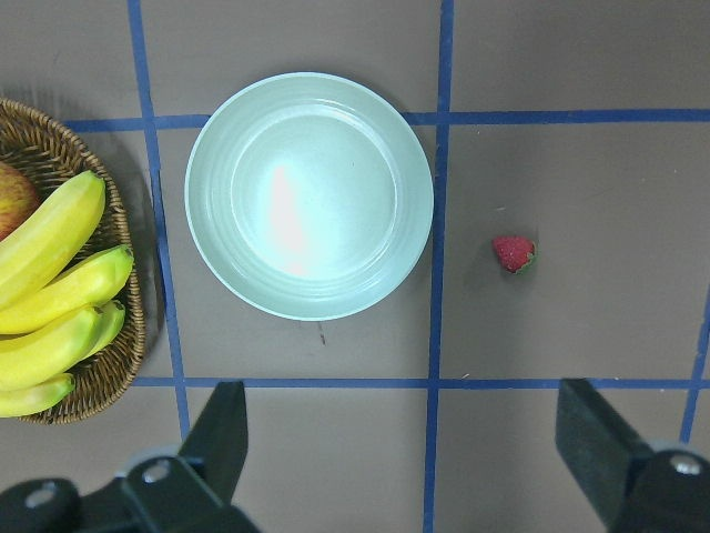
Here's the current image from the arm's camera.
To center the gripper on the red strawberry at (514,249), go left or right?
Right for the red strawberry at (514,249).
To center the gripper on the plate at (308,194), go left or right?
Left for the plate at (308,194).
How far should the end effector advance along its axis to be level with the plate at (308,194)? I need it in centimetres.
Looks like 28.4 centimetres.
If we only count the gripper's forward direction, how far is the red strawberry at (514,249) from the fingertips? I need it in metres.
I'd say 0.268 metres.
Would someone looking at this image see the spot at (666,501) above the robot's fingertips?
No.
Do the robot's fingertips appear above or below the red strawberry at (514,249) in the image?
In the image, the robot's fingertips are below the red strawberry at (514,249).
